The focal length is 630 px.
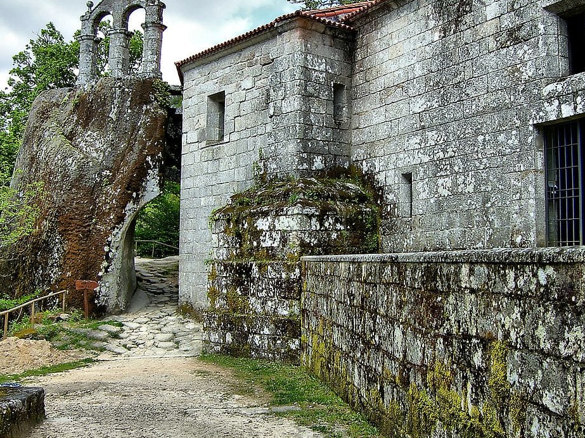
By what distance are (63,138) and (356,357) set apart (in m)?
11.3

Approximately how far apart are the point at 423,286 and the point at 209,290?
19.5 feet

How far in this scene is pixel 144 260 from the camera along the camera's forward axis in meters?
19.7

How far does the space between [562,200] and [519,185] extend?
0.52 meters

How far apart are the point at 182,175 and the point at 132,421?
8.09 meters

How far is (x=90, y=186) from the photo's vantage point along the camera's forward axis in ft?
44.4

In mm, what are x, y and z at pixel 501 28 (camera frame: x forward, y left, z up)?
(7828, -2660, 2438)

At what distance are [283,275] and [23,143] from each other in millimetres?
10108

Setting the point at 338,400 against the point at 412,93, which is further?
the point at 412,93

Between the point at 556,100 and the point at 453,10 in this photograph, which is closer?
the point at 556,100

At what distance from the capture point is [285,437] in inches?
190

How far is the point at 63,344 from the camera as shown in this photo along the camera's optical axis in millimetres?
10482

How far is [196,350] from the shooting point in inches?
407

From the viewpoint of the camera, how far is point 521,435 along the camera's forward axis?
2.72 m

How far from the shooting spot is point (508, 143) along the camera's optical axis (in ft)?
25.0

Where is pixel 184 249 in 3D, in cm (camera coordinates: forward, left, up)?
(1298, 222, -63)

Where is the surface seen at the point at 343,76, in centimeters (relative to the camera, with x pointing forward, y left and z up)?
(1032, -84, 237)

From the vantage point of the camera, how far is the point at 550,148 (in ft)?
24.2

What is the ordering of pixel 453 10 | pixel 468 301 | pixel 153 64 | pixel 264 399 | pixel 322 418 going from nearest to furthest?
pixel 468 301 → pixel 322 418 → pixel 264 399 → pixel 453 10 → pixel 153 64

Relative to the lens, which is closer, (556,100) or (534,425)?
(534,425)

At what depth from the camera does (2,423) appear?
4.49 m

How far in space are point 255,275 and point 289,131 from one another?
250 cm

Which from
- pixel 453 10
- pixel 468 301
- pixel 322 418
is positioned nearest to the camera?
pixel 468 301
